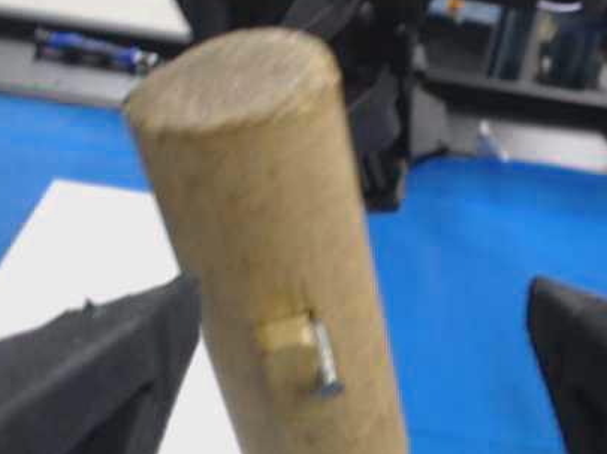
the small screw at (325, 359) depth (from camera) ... 19.4 cm
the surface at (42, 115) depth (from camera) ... 78.4 cm
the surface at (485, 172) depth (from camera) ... 80.8 cm
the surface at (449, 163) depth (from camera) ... 81.2 cm
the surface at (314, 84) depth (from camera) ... 17.7 cm
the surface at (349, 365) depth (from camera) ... 20.4 cm
